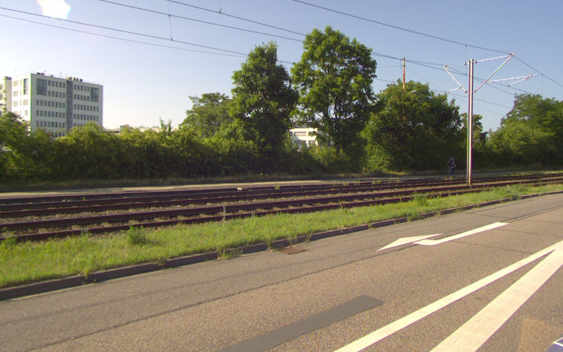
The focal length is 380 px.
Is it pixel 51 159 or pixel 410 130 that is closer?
pixel 51 159

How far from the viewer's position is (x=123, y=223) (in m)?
9.33

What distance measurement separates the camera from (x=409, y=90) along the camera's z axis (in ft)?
116

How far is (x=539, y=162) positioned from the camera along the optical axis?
61585mm

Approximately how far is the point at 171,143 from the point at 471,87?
1843cm

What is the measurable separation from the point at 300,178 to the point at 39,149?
16.2 meters

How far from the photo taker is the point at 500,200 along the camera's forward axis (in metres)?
14.0

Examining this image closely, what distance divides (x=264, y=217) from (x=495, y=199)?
9153 mm

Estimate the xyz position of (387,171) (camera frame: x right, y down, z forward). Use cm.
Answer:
(960, -40, 3529)

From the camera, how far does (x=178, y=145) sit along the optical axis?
22763 mm

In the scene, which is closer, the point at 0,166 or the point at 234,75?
the point at 0,166

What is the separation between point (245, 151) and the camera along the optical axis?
25.7 meters

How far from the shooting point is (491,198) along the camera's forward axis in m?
13.9

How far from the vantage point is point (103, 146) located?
20195 millimetres

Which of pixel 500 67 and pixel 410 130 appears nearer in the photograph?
pixel 500 67

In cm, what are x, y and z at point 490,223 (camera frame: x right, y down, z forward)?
(491, 106, 936)

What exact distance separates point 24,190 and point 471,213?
58.2ft

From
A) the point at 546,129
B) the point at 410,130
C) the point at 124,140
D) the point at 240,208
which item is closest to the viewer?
the point at 240,208

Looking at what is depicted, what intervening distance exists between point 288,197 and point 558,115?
210ft

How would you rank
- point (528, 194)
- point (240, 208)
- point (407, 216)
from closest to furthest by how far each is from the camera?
point (407, 216) < point (240, 208) < point (528, 194)

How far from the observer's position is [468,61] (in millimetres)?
23429

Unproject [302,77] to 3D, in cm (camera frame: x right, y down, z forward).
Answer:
(172, -783, 3116)

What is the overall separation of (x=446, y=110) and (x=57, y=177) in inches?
1423
